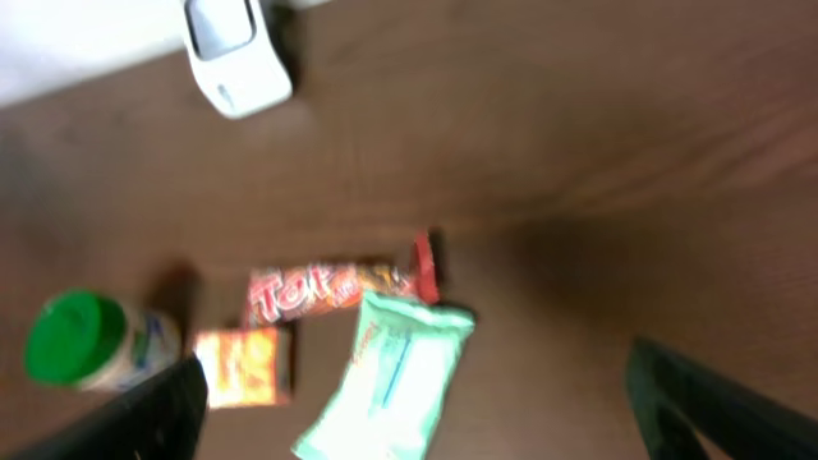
Q1. Distance from the jaw tips to the snack packet at pixel (x=376, y=423) along the approach axis? Roughly is fine.
A1. 12cm

Q2. How far ahead along the tool axis is the bottle at pixel (x=100, y=345) from the TCP? Roughly is fine.
A2. 15cm

Q3. If the end effector should aim straight at the snack packet at pixel (x=376, y=423), what in-plane move is needed? Roughly is fine.
A3. 2cm to the left, 16cm down

Q4. does the gripper need to shift right to line up with the bottle at pixel (x=100, y=345)
Reply YES or NO.
A4. NO

